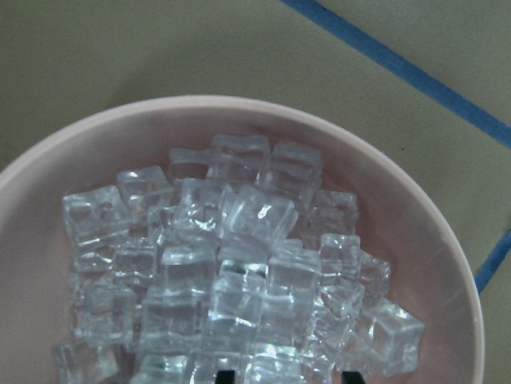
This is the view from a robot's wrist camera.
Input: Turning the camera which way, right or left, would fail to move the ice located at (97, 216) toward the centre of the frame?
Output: right
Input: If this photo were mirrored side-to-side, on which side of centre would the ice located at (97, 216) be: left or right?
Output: right
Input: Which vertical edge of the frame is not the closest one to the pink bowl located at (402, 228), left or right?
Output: left
